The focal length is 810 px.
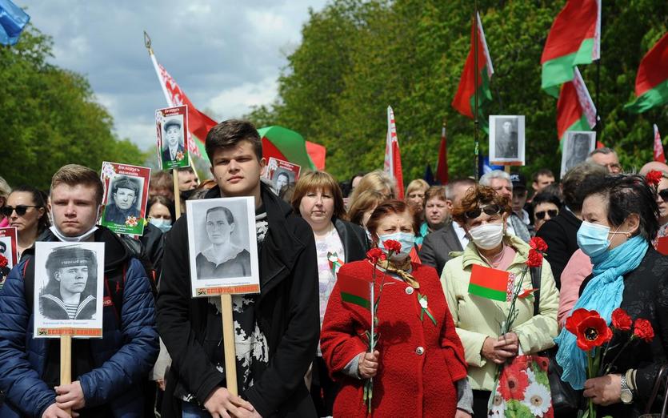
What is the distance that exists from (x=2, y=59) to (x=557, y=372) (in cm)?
3320

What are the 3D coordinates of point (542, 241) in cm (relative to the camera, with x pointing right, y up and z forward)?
(118, -18, 463)

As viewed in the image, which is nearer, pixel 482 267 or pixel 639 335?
pixel 639 335

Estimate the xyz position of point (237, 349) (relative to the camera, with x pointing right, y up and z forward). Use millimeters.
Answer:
(-446, -647, 3752)

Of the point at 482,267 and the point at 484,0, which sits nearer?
the point at 482,267

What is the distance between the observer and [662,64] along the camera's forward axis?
10914mm

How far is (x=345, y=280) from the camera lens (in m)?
4.49

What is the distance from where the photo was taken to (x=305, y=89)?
1703 inches

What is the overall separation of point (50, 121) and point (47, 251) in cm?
4199

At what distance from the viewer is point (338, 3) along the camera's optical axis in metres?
43.8

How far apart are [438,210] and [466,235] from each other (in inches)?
70.7

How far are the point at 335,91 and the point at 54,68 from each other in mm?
16319

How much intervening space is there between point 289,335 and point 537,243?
1667 millimetres

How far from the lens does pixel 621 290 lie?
3.90 meters

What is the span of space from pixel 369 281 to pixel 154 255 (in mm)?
3044

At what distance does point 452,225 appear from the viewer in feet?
21.3

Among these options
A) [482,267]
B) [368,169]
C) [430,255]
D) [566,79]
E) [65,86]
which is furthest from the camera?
[65,86]

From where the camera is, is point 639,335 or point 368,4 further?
point 368,4

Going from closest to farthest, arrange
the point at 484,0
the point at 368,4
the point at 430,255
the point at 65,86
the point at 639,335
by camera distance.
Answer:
1. the point at 639,335
2. the point at 430,255
3. the point at 484,0
4. the point at 368,4
5. the point at 65,86

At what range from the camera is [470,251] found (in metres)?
5.21

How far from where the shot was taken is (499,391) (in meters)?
4.87

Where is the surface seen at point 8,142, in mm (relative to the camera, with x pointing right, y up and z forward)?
(-14074, 2853, 35219)

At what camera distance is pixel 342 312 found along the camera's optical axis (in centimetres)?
468
